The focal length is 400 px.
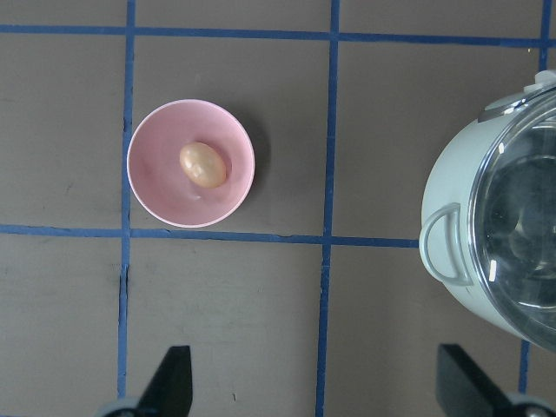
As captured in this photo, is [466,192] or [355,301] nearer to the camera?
[466,192]

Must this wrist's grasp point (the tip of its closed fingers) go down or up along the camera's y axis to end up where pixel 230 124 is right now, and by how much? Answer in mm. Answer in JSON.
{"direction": "up", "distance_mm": 147}

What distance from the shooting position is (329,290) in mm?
477

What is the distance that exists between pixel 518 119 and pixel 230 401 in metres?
0.430

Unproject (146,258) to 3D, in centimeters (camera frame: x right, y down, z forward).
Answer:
(-16.2, 6.1, 48.0)

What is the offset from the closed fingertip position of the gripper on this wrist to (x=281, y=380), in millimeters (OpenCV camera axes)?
(-12, 149, 320)

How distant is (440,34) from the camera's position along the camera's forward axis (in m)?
0.465

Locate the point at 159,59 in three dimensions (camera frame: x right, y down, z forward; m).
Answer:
(-0.144, -0.175, 0.473)

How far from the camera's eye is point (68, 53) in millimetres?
475

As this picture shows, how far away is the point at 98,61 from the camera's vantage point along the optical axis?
47.4 centimetres

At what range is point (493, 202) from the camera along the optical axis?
1.423ft

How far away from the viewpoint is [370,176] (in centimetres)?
47.1

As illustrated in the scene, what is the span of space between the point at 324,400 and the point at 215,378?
0.439 ft

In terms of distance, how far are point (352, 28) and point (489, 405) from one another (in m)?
0.444

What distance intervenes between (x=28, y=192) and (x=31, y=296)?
126mm

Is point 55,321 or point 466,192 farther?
point 55,321

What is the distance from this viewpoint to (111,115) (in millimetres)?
476

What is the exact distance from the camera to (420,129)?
0.468 m

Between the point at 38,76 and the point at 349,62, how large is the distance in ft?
1.210

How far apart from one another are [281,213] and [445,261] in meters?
0.186

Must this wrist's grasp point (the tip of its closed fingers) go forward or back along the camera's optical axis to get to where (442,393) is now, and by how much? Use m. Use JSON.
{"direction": "back", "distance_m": 0.019}

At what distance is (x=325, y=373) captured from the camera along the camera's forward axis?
1.573ft

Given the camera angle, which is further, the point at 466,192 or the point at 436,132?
the point at 436,132

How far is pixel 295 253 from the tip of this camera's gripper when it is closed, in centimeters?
31.6

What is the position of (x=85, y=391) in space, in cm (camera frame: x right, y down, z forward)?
(-23.9, 22.3, 48.7)
